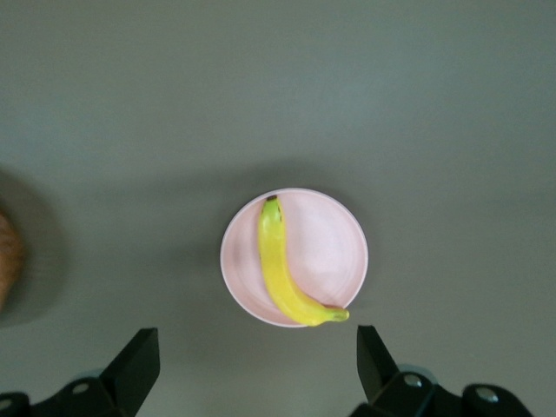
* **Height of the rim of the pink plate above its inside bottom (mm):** 16
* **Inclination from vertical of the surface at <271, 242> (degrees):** 85
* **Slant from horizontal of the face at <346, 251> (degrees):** 16
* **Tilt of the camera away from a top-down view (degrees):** 13
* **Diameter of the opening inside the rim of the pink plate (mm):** 187
